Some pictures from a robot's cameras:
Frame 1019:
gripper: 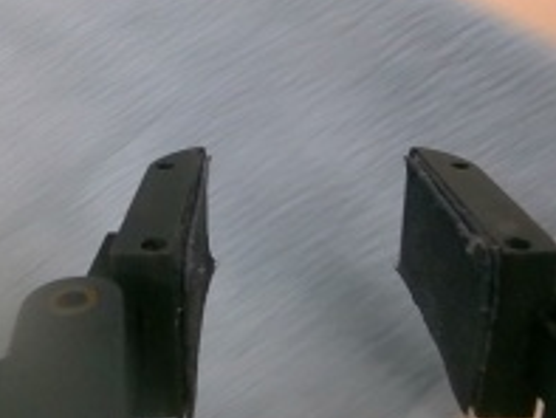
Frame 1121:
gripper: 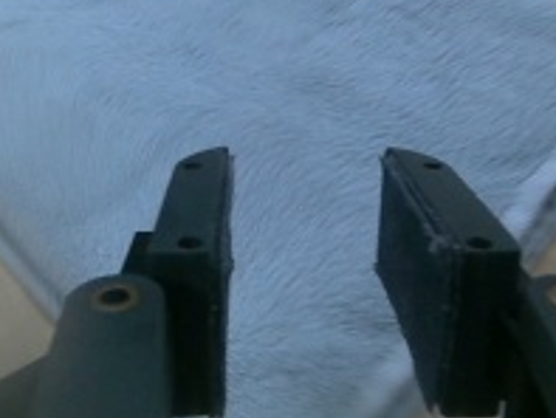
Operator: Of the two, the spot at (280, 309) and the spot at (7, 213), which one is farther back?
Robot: the spot at (7, 213)
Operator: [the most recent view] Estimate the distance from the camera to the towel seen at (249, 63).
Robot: 26.0 cm
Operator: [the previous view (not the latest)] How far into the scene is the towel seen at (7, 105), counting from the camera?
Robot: 20.6 cm
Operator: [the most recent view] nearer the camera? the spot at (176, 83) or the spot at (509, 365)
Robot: the spot at (509, 365)
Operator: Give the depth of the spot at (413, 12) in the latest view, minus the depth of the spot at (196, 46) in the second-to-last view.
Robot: 4.6 cm
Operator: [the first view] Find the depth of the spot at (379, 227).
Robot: 16.3 cm
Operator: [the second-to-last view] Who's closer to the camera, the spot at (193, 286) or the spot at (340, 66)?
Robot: the spot at (193, 286)
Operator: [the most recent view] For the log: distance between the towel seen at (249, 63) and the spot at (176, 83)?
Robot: 3.3 cm
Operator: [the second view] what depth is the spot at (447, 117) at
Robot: 21.8 cm
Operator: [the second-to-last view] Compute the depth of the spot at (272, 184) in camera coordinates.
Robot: 17.4 cm
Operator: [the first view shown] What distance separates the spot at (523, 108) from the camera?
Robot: 17.3 cm
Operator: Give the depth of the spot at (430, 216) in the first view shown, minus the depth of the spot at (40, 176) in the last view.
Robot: -14.8 cm
